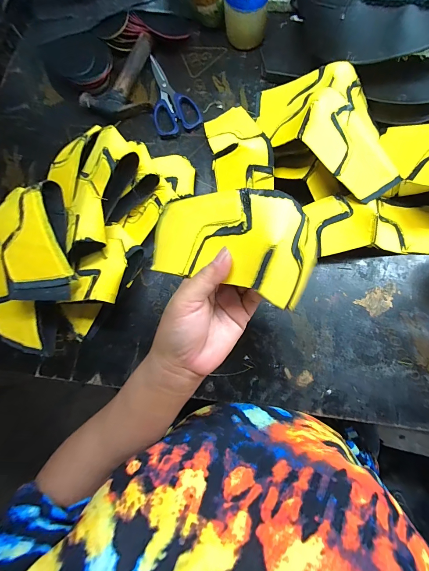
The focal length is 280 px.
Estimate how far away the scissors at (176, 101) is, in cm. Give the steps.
Opposite edges: (150, 55), (177, 136)
Real span across the view ≈ 15.6 cm
Span in pixels = √((177 - 150)² + (136 - 55)²) = 85 px
Depth = focal length × real span / span in pixels = 280 × 15.6 / 85 = 51.4 cm
